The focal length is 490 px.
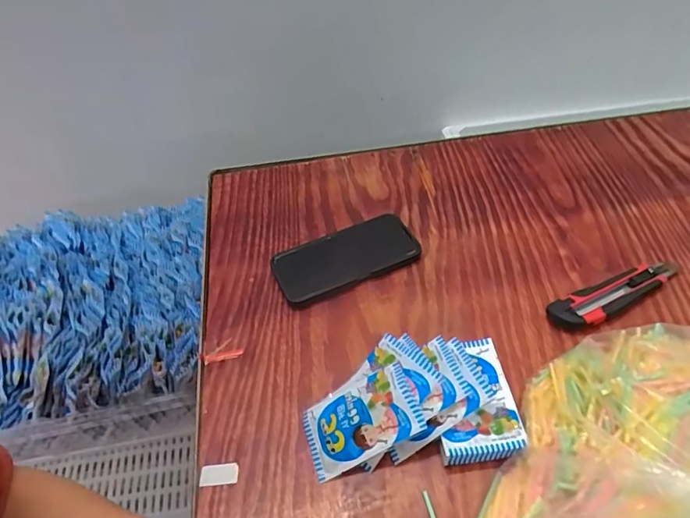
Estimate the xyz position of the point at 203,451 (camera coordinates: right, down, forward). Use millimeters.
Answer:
(-126, 172, 436)

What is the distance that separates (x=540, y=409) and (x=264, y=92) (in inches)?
19.39

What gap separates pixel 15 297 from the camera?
0.65 m

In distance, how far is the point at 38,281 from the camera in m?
0.66

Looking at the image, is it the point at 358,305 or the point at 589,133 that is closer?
the point at 358,305

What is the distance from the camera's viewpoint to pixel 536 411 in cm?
41.4

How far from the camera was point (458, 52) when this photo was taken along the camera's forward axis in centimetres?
89.1

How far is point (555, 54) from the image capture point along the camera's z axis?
988mm

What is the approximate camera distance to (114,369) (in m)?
0.57

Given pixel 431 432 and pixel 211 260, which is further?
pixel 211 260

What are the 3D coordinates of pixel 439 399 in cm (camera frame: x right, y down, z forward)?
(8.1, 11.9, 41.5)

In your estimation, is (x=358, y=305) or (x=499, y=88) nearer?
(x=358, y=305)

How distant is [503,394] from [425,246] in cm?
21.3

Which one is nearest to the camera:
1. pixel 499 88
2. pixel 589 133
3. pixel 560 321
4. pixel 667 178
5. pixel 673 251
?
pixel 560 321

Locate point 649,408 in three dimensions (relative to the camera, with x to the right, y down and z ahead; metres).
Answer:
(0.239, 0.117, 0.383)

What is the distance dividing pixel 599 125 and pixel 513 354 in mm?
450

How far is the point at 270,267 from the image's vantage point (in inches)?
22.82

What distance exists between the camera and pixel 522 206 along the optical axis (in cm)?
63.3

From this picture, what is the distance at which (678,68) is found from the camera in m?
1.03

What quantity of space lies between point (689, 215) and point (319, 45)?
521mm

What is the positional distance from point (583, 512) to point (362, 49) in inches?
26.03

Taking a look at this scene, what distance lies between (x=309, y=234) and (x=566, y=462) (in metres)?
0.38

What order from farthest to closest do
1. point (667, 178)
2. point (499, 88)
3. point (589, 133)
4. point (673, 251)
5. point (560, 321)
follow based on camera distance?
point (499, 88) > point (589, 133) > point (667, 178) > point (673, 251) > point (560, 321)
